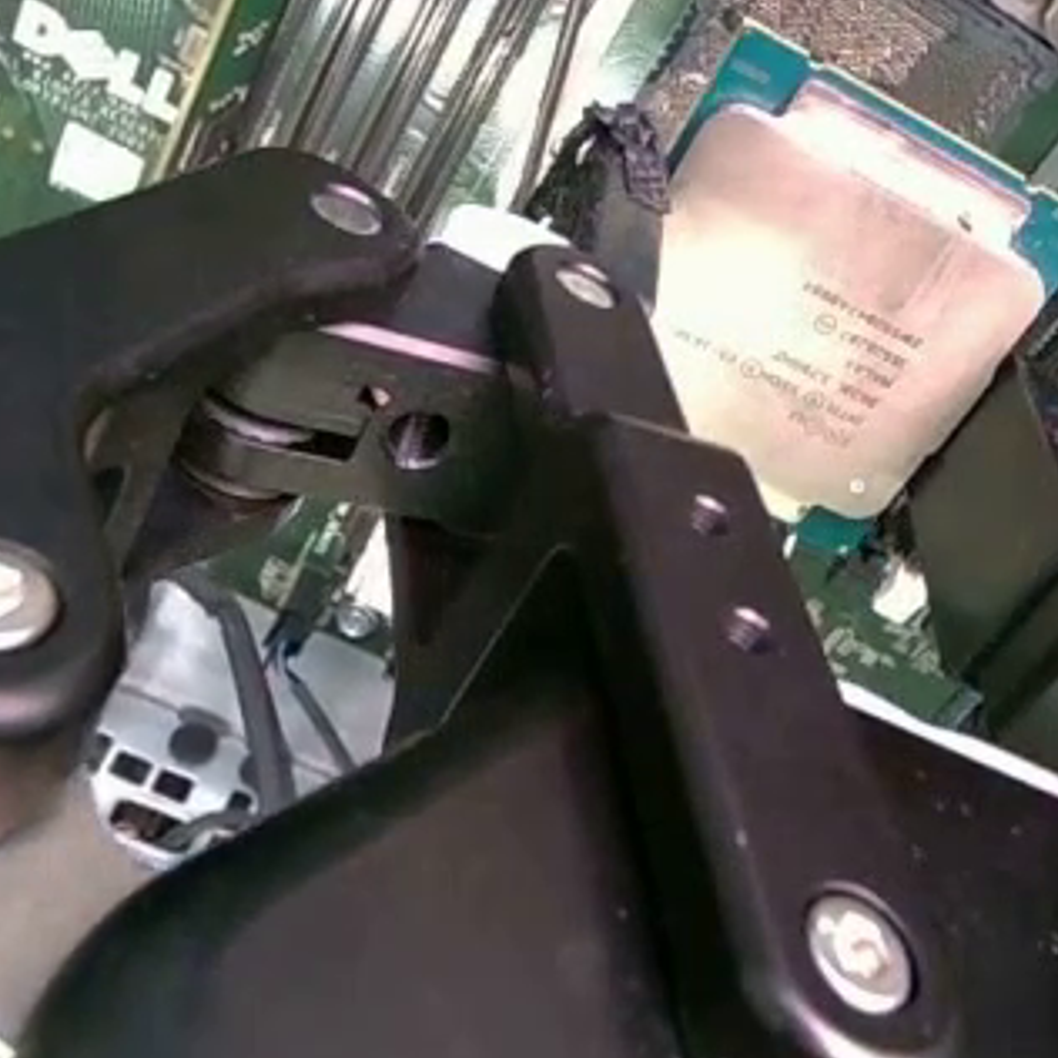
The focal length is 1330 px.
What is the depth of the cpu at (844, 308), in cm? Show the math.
Physical span ≈ 4.2 cm
Edge pixels: (670, 204), (980, 390)
Span in the image = sqrt((980 - 670)^2 + (390 - 204)^2) = 362 px
Distance = focal length * physical span / span in the image = 1330 * 4.2 / 362 = 15.4 cm
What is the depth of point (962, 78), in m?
0.199
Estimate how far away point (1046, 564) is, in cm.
13.3
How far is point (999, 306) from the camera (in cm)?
14.9
